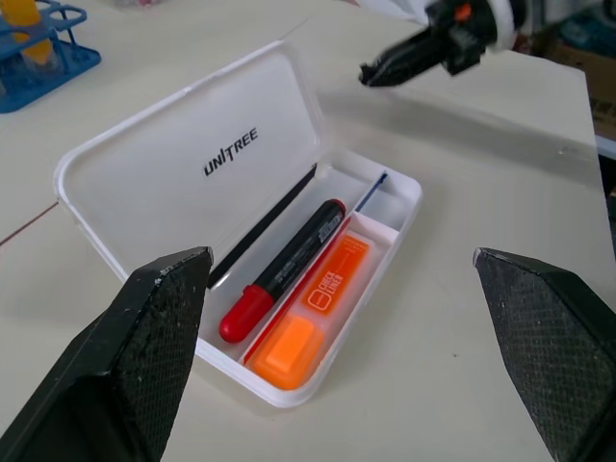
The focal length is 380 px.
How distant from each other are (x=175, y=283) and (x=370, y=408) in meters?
0.16

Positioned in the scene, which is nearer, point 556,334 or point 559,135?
point 556,334

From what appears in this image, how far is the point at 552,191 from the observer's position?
0.34 m

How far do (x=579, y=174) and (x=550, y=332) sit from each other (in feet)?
1.24

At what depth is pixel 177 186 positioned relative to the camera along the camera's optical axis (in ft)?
0.69

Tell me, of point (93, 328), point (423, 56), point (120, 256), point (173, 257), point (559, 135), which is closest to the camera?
point (93, 328)

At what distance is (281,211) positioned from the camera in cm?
28.0

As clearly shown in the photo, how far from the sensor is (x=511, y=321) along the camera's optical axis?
8.5 cm

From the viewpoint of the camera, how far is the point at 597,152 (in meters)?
0.40

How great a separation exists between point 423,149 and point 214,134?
0.692ft

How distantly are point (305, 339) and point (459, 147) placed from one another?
10.37 inches

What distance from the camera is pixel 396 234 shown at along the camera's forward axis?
26.9cm

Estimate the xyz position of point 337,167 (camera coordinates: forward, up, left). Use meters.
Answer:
(0.322, 0.054, -0.025)

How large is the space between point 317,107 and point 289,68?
39 mm

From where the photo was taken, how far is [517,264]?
3.28 inches

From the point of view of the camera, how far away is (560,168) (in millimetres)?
370

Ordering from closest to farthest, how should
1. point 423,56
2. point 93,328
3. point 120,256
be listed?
1. point 93,328
2. point 120,256
3. point 423,56

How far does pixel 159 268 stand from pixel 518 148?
0.40 m

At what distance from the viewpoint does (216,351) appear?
0.20 meters

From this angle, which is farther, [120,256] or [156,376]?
[120,256]

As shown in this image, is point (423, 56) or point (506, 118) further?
point (506, 118)

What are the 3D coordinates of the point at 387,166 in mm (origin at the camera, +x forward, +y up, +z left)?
(337, 58, -70)

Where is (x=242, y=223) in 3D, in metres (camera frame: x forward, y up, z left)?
(0.250, 0.005, 0.043)
